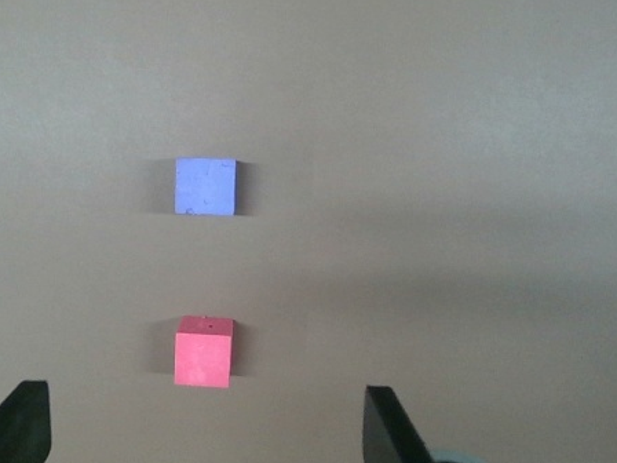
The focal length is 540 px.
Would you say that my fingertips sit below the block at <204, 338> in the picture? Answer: Yes.
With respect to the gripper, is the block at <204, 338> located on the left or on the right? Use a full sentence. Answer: Horizontally, the block at <204, 338> is offset from the gripper to the left.
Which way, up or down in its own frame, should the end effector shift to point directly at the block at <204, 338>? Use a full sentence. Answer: In the gripper's frame, pointing straight at the block at <204, 338> requires the gripper to move down.
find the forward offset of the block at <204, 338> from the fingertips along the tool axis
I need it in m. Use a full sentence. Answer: The forward offset of the block at <204, 338> from the gripper's fingertips along the tool axis is 0.404m.
